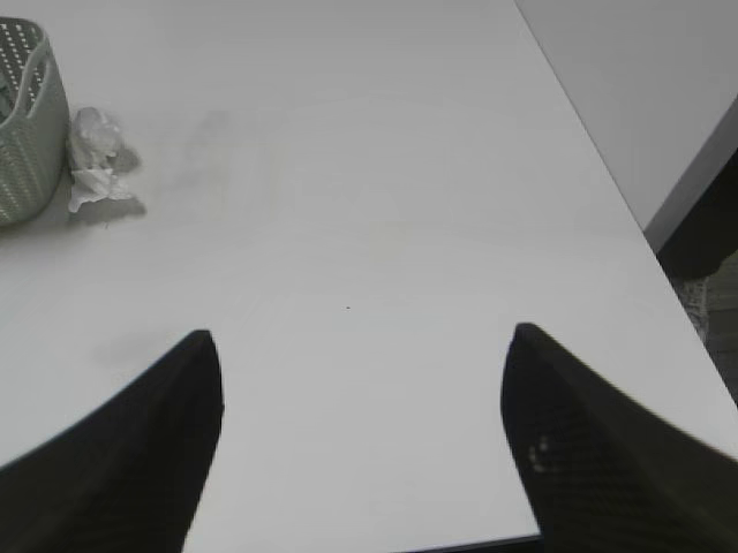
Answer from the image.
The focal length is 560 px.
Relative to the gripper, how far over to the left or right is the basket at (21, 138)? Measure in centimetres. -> left: 21.6
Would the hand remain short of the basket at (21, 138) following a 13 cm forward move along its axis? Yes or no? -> yes
